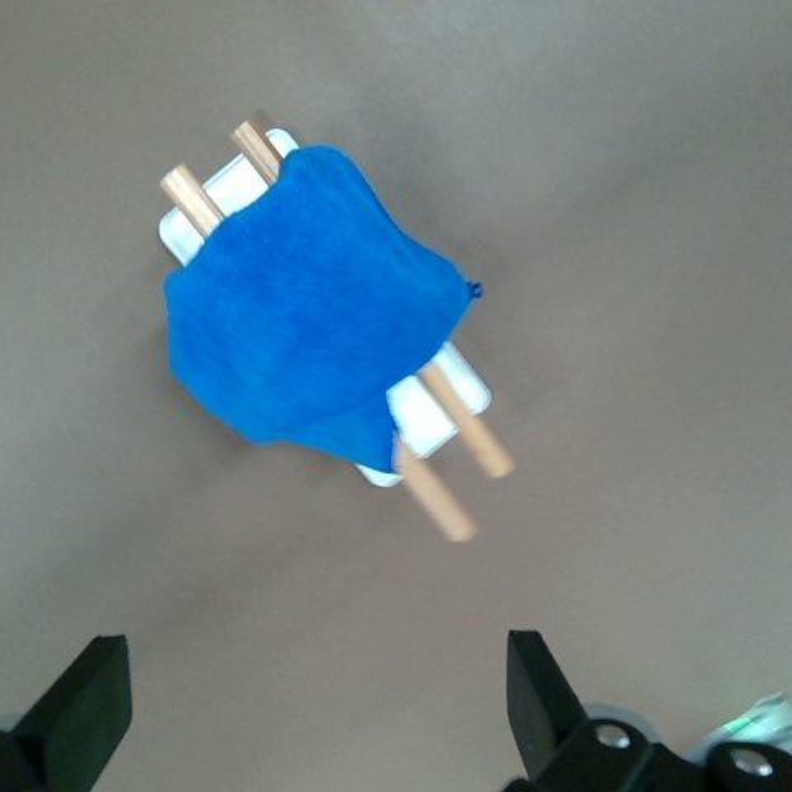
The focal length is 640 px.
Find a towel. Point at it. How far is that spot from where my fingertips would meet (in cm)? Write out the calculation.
Where the fingertips would meet: at (321, 644), depth ≈ 16.4 cm
Towel: at (307, 306), depth ≈ 28.7 cm
Forward = object depth - fingertip depth = 28.7 - 16.4 = 12.3 cm
Right of the fingertips ≈ -1.4 cm
Down from the fingertips ≈ -10.6 cm
Total distance = √(forward² + right² + down²) = √(12.3² + (-1.4)² + (-10.6)²) = 16.3 cm
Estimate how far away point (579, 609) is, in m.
0.53
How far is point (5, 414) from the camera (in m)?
0.42
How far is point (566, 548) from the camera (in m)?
0.52
